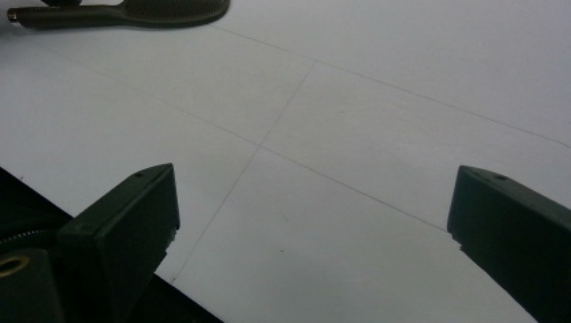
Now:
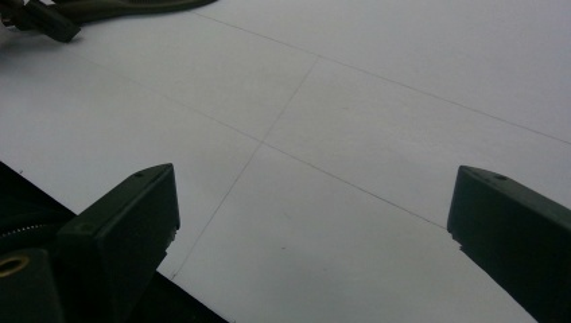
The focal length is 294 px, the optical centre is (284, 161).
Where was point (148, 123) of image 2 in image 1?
[147, 127]
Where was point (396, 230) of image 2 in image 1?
[394, 232]
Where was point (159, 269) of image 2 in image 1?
[158, 272]
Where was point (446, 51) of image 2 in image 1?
[441, 54]
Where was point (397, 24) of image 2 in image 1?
[393, 28]
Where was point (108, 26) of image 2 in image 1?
[107, 32]
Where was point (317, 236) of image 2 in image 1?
[315, 238]
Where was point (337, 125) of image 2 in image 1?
[334, 128]
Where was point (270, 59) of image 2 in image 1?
[267, 64]
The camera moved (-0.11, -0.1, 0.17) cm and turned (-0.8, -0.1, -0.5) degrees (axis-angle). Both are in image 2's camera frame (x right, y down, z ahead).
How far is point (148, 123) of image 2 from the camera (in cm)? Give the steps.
In image 1: (147, 127)
Lens distortion: small
Corrected for the turn = (147, 127) rotated by (0.8, 0.1, 0.5) degrees = (148, 122)
Parallax in y = 122 - 123 = -1 px, too small to triangulate
Depth by eye ~ 23.3 cm
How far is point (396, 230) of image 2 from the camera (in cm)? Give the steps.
In image 1: (394, 232)
Lens distortion: small
Corrected for the turn = (394, 232) rotated by (0.8, 0.1, 0.5) degrees = (394, 229)
Parallax in x = 394 - 396 = -2 px, too small to triangulate
Depth by eye ~ 18.1 cm
